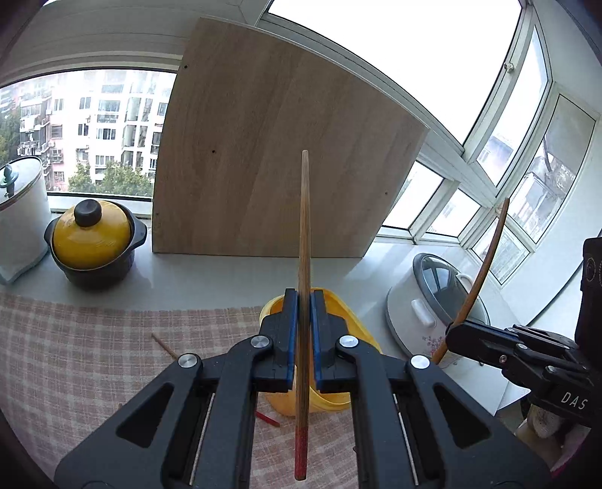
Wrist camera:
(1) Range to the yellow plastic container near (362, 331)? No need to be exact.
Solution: Estimated at 27 centimeters.
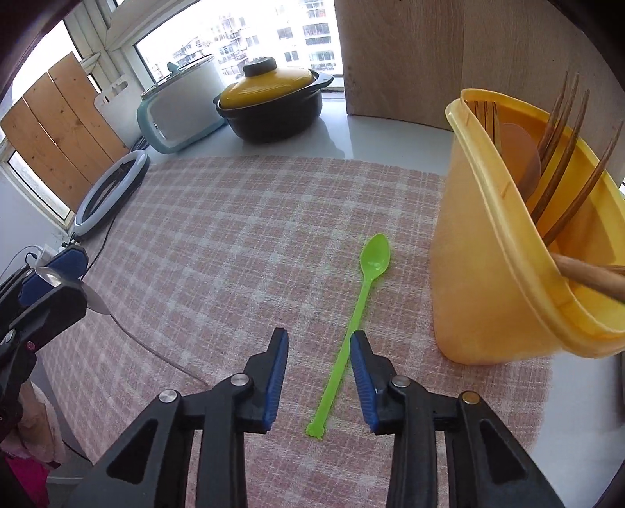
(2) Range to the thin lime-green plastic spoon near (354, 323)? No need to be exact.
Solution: Estimated at 19 centimeters.
